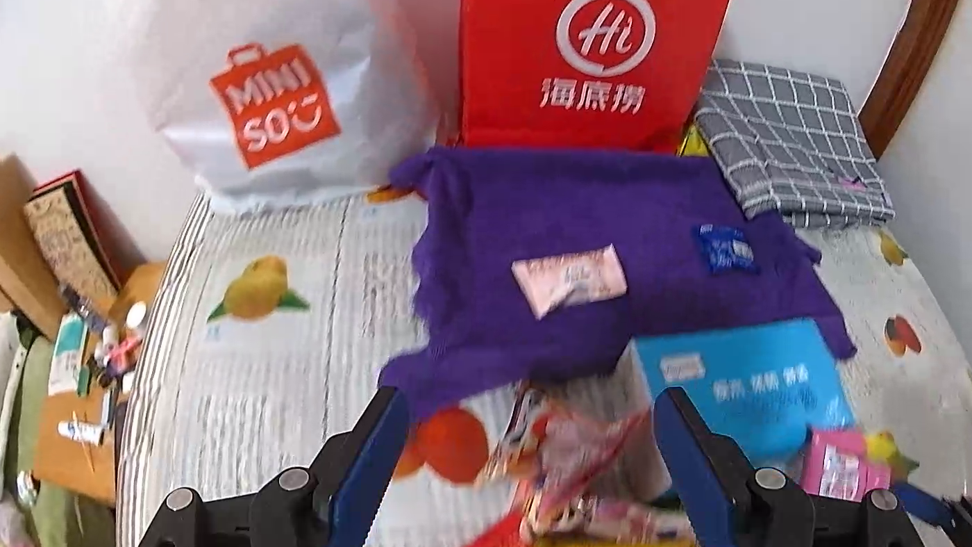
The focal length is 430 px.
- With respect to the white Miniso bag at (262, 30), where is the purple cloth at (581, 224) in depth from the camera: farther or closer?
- farther
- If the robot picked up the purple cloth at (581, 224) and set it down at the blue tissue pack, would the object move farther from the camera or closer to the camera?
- closer
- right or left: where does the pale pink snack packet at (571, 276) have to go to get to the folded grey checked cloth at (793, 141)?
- right
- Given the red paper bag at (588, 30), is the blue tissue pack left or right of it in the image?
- right
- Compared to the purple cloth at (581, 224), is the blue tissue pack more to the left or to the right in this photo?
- right
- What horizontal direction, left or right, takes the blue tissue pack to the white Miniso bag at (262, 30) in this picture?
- left
